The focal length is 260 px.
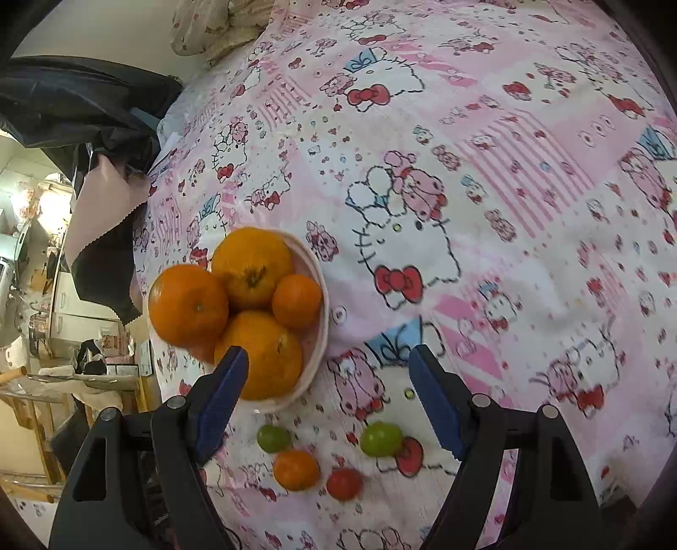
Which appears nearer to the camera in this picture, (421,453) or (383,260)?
(421,453)

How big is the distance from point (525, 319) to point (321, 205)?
8.47 inches

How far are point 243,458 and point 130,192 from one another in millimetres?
614

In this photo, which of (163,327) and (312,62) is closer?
(163,327)

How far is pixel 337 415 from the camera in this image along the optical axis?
0.700 feet

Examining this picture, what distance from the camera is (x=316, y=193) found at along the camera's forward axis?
27.0 cm

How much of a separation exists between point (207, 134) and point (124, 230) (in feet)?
0.99

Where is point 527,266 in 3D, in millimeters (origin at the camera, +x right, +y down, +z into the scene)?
(141, -10, 145)

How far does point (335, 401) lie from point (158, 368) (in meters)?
0.39

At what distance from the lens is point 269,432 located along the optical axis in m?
0.23

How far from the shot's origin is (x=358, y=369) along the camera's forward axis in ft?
0.70

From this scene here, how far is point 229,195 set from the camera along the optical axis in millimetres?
364

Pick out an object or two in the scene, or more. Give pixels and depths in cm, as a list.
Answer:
- pink patterned cloth (487, 127): 16.6 cm
- small orange (296, 470): 19.2 cm
- cherry tomato (345, 483): 17.1 cm
- white bowl (318, 339): 22.0 cm

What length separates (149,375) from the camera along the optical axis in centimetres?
145.7

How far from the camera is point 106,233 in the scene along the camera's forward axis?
414mm

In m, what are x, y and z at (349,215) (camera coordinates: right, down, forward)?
(0.021, -0.064, 0.246)

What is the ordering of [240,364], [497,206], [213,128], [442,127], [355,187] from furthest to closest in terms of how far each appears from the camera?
[213,128]
[355,187]
[442,127]
[497,206]
[240,364]

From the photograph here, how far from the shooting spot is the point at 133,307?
1.736 ft
